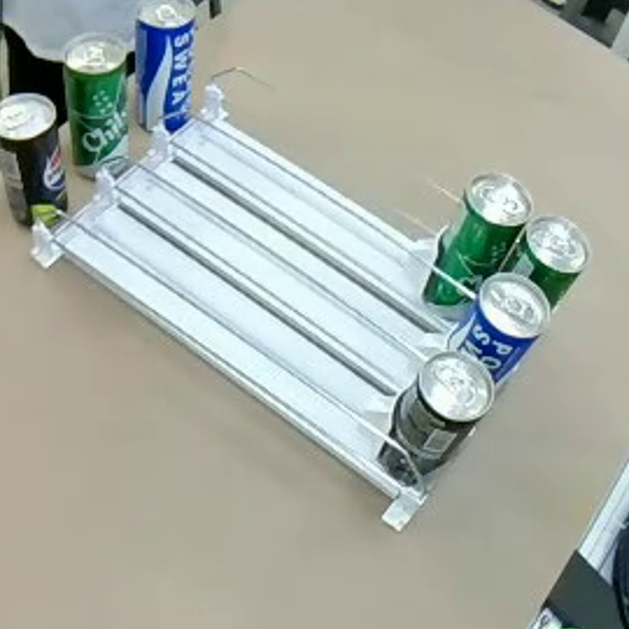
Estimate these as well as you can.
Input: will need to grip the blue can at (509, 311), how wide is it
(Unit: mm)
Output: Around 45 millimeters, I'd say.
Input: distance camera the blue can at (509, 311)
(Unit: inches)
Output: Maybe 21.3 inches.
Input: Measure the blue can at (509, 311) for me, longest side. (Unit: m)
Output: close to 0.063 meters
